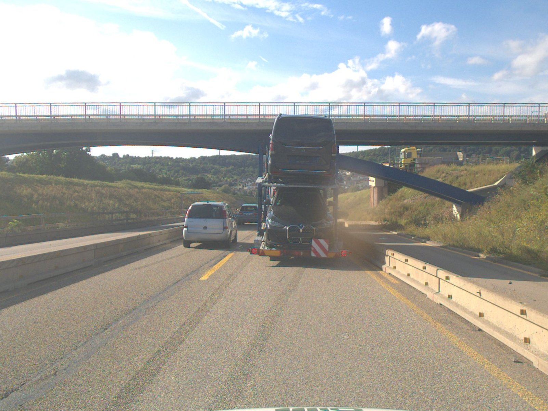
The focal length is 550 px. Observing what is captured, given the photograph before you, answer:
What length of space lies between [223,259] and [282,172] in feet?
10.0

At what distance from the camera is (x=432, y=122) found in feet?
138

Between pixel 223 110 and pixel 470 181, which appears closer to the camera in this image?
pixel 223 110

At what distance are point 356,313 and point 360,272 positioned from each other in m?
5.08

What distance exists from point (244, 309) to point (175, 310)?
39.2 inches

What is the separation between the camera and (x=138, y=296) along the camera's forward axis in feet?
29.6

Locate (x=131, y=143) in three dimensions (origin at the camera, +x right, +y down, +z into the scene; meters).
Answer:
(-12.18, -5.03, 47.44)

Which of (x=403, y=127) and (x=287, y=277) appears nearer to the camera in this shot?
(x=287, y=277)

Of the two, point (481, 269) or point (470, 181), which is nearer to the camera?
point (481, 269)

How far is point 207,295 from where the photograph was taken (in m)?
9.37

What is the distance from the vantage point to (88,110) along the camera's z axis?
130 feet

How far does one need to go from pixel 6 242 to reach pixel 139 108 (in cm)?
1774

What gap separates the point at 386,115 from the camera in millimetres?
41641

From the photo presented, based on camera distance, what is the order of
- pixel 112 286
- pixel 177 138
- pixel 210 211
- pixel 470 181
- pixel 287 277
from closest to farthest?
pixel 112 286, pixel 287 277, pixel 210 211, pixel 177 138, pixel 470 181

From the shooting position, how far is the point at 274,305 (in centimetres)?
852

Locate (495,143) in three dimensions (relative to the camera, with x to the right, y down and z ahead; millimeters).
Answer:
(18787, -4992, 46350)

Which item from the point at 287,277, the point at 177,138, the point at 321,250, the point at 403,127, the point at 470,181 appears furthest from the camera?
the point at 470,181

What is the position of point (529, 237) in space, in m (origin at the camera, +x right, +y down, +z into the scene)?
(8.17, 0.98, 17.47)

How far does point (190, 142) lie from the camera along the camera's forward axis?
1659 inches

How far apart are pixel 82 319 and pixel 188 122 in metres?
36.4

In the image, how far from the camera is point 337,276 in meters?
12.0

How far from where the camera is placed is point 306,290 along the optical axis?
10083 millimetres

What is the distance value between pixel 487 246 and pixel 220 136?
27.1 metres
